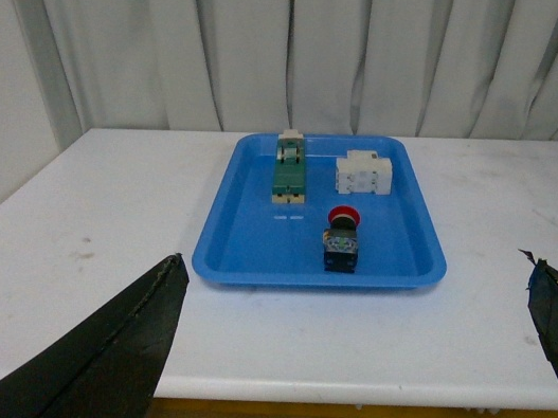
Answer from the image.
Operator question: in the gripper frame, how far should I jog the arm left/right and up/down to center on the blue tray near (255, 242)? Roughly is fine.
76 millimetres to the left, then 257 millimetres down.
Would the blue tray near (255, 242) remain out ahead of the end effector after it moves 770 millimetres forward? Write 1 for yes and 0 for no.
0
